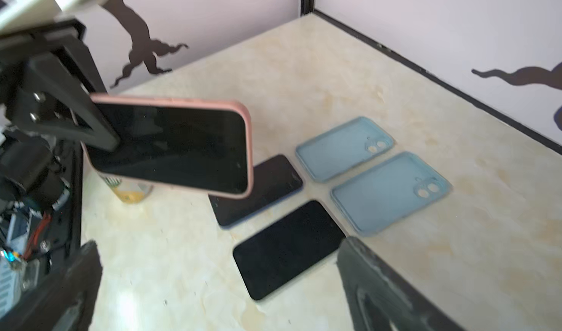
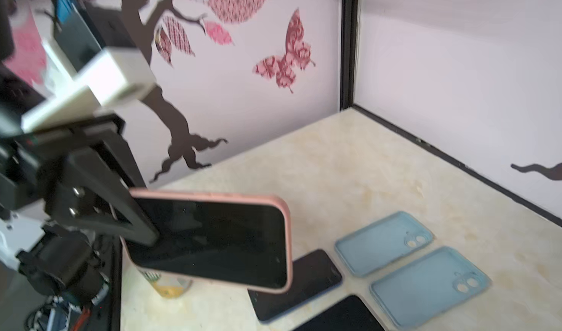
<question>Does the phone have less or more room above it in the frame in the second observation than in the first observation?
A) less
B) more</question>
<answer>B) more</answer>
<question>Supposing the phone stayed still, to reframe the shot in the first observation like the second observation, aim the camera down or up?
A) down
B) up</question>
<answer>B) up</answer>
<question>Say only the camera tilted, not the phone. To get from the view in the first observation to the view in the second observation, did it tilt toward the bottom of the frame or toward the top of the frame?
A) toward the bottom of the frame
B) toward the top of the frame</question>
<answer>B) toward the top of the frame</answer>
